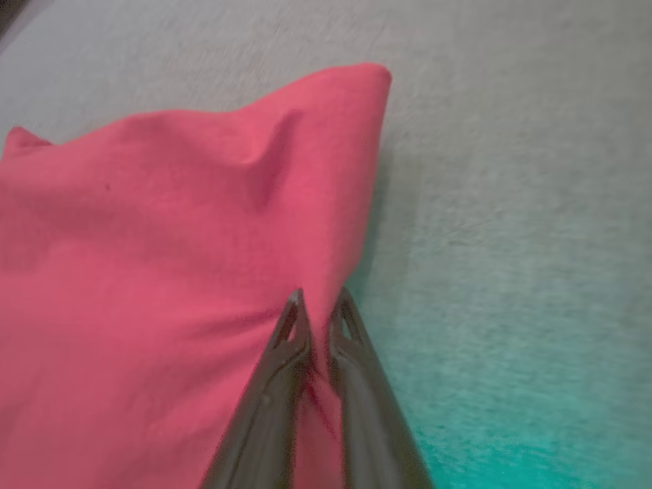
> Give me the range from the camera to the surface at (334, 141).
98 millimeters.
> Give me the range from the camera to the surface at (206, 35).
203 millimeters.
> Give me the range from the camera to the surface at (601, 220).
95 millimeters.
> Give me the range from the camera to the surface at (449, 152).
119 millimeters.
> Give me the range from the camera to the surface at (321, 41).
164 millimeters.
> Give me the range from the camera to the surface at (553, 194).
102 millimeters.
